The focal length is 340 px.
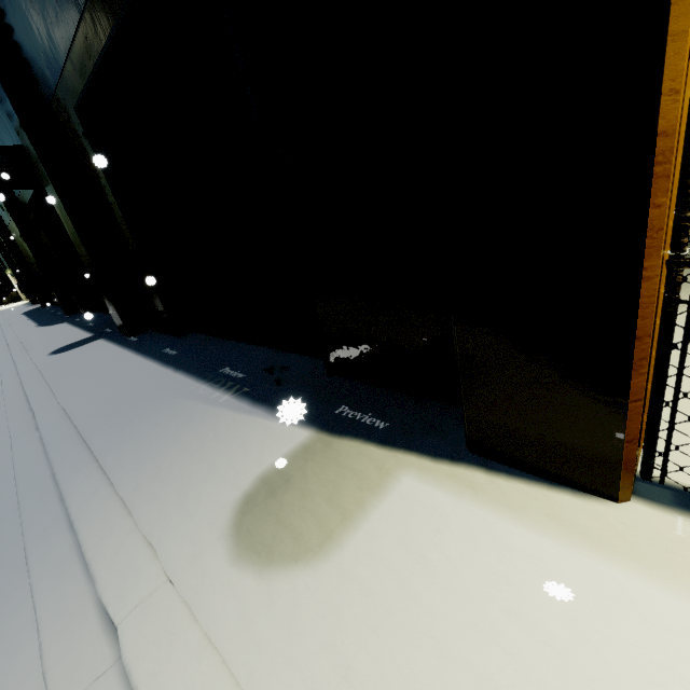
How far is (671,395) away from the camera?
271 cm

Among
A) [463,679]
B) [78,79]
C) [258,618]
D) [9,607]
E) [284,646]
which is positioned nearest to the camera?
[463,679]

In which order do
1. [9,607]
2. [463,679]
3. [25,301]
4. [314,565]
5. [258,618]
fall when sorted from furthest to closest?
[25,301] → [9,607] → [314,565] → [258,618] → [463,679]

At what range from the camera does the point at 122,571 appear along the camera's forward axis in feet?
7.72

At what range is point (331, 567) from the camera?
2064 mm

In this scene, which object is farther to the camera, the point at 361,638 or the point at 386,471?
the point at 386,471

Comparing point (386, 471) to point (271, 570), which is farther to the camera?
point (386, 471)

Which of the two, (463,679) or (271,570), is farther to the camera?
(271,570)

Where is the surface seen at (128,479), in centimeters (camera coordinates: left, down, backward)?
(209, 129, -333)

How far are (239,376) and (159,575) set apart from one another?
2.91 metres

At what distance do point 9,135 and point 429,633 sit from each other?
51.3 ft

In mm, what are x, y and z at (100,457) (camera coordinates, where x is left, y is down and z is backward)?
(2694, 1243, -3807)

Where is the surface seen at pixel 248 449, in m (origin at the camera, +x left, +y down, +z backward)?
(0.93, 1.00, -3.33)

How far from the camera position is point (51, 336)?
38.4 feet

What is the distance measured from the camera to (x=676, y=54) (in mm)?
1197

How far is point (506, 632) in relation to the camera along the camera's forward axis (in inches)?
62.6

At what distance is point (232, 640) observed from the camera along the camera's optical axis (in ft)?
5.97

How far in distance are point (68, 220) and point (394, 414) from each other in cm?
896

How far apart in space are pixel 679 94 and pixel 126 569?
380 cm

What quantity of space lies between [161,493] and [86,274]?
12.6m

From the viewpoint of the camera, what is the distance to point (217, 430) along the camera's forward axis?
3762 millimetres

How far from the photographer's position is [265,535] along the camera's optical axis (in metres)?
2.38

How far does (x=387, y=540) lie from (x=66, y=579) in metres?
2.54
